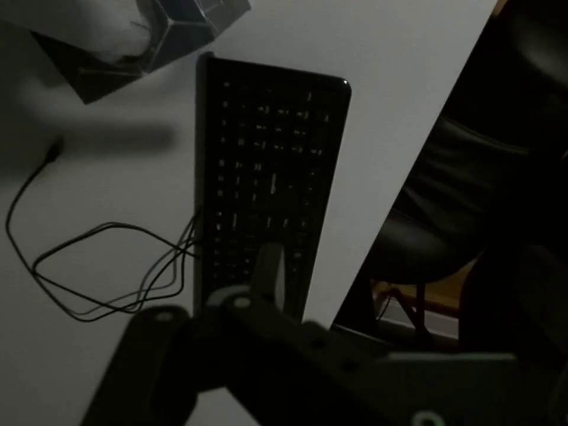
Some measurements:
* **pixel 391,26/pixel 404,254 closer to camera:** Pixel 391,26
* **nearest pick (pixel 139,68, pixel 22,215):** Pixel 139,68
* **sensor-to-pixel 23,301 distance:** 648 mm
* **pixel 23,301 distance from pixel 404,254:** 642 mm
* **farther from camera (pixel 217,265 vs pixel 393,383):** Pixel 217,265
